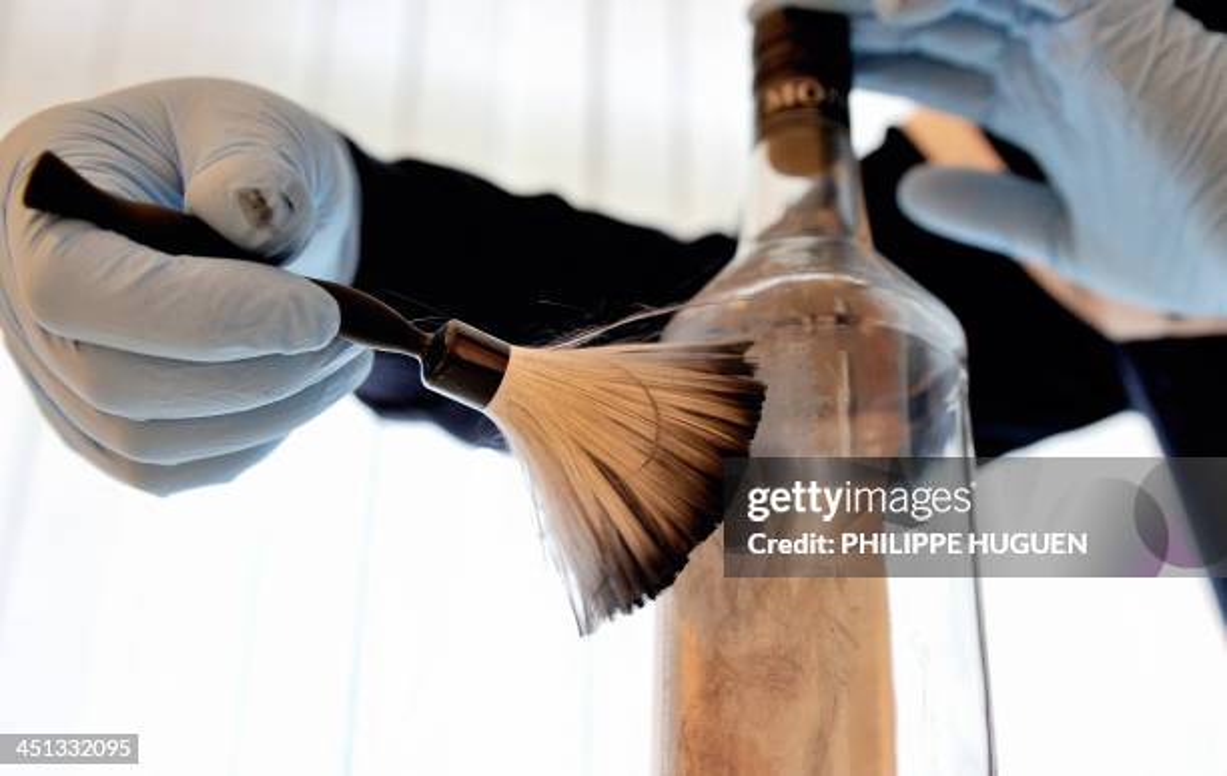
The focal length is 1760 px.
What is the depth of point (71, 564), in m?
0.825
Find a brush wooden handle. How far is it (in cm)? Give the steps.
Pixel: (203, 243)
Edge pixels: (31, 175), (428, 343)
Size in pixels = √((428 − 31)² + (343 − 175)²) = 431 px
Actual size ≈ 11.0 cm
Depth = focal length × actual size / size in pixels = 1760 × 11.0 / 431 = 44.9 cm
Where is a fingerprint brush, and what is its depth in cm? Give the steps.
Pixel: (548, 412)
Edge pixels: (37, 165), (716, 502)
Size in pixels = √((716 − 37)² + (502 − 165)²) = 758 px
Actual size ≈ 20.3 cm
Depth = focal length × actual size / size in pixels = 1760 × 20.3 / 758 = 47.1 cm
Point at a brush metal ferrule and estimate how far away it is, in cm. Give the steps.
Pixel: (466, 363)
Edge pixels: (428, 349), (502, 377)
Size in pixels = √((502 − 428)² + (377 − 349)²) = 79 px
Actual size ≈ 2.0 cm
Depth = focal length × actual size / size in pixels = 1760 × 2.0 / 79 = 44.6 cm
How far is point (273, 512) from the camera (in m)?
0.834
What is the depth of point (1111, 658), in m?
0.745
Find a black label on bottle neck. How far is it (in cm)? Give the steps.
Pixel: (798, 103)
Edge pixels: (756, 105), (847, 101)
Size in pixels = √((847 − 756)² + (105 − 101)²) = 91 px
Actual size ≈ 2.8 cm
Depth = focal length × actual size / size in pixels = 1760 × 2.8 / 91 = 54.2 cm
